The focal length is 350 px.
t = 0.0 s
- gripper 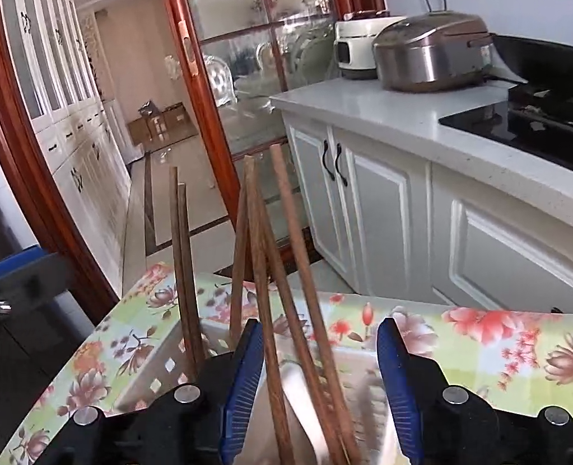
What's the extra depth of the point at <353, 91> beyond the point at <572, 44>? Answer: about 39.6 cm
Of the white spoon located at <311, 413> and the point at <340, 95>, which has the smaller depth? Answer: the white spoon located at <311, 413>
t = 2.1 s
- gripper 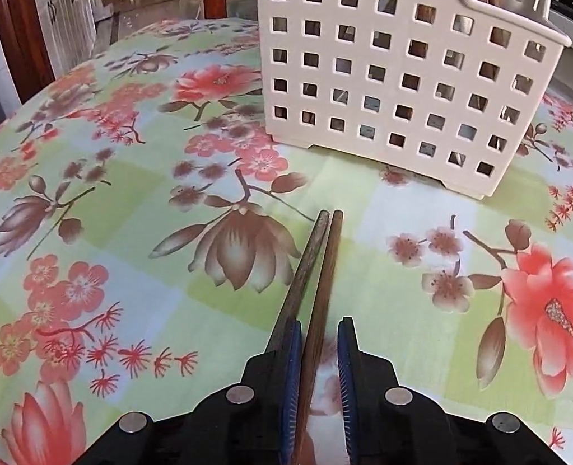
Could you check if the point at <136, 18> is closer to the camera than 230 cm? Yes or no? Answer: no
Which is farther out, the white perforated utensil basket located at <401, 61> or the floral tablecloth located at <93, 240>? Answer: the floral tablecloth
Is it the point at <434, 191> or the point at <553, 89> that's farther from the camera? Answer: the point at <553, 89>
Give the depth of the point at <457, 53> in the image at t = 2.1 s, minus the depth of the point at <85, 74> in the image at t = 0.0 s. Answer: -245.5 cm
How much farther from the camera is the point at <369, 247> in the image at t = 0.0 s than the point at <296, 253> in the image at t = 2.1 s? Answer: 84.9 cm
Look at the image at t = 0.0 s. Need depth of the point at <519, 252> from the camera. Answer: about 45.2 cm
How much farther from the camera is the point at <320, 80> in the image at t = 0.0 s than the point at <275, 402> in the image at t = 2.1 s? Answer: 136.3 cm
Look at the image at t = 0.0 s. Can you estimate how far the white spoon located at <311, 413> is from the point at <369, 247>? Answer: about 86.2 cm
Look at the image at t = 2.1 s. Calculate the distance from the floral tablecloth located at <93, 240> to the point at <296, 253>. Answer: about 10.9 cm
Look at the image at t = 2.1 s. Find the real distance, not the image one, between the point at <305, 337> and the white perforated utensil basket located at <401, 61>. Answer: about 12.9 cm
